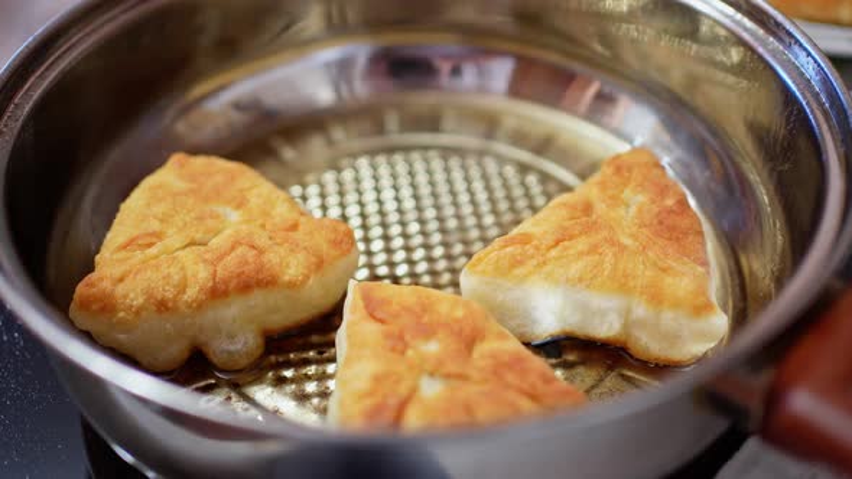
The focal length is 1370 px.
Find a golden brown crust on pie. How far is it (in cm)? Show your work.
Location: (201, 251)
Endpoints: (74, 295), (342, 222)
Span in pixels = √((342 − 74)² + (295 − 222)²) = 278 px
Actual span ≈ 8.5 cm
Depth = focal length × actual span ÷ span in pixels = 1370 × 8.5 ÷ 278 = 41.9 cm
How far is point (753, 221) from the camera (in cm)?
45.1
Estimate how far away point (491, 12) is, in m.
0.520
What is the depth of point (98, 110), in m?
0.479
